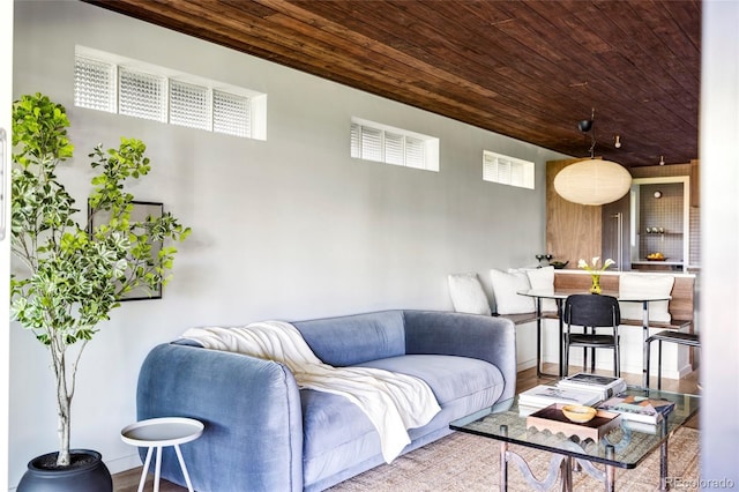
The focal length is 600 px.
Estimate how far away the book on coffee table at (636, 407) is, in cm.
290.8
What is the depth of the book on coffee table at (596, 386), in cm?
325.4
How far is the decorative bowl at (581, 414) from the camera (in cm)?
263.5
